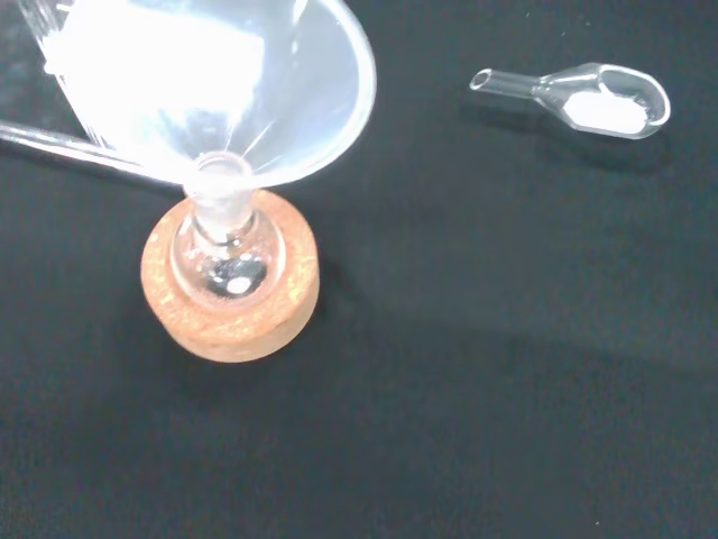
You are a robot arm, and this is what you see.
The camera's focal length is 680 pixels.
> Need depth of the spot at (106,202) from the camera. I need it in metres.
0.357
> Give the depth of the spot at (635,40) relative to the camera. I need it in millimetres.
411
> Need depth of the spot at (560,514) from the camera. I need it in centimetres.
29.8
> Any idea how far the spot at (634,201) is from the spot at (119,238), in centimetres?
26.8
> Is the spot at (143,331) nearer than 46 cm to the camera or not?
Yes.
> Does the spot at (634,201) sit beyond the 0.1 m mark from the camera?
Yes.
